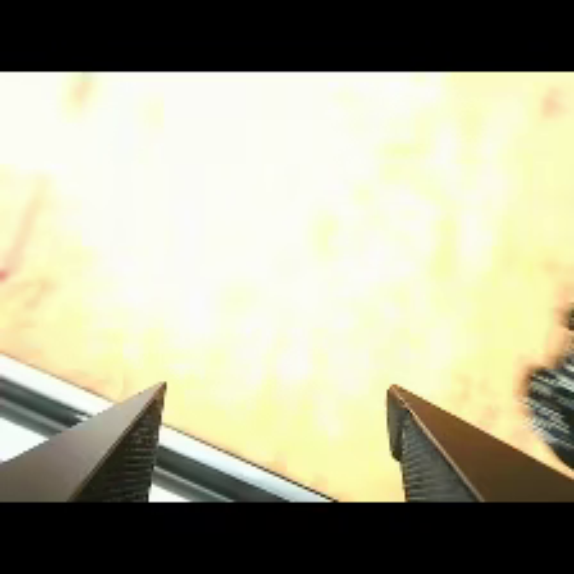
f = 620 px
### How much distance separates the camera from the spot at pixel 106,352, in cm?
41.2 cm.

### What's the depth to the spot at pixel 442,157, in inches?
14.7 in.

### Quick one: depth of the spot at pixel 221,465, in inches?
16.0 in.

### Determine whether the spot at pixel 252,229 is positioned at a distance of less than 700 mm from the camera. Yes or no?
Yes.

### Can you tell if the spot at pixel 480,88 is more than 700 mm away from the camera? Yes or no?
No.

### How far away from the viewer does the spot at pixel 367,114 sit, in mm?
370 mm.

